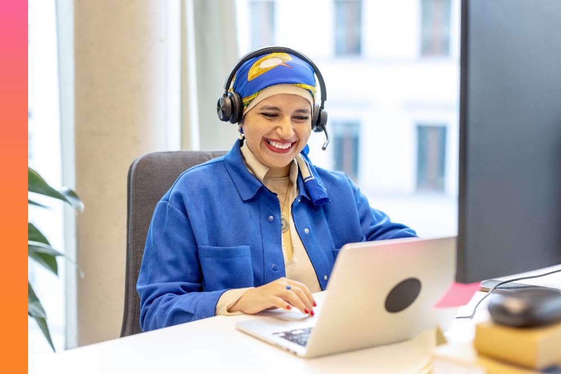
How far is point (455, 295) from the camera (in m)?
0.918
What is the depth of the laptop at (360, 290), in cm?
81.3
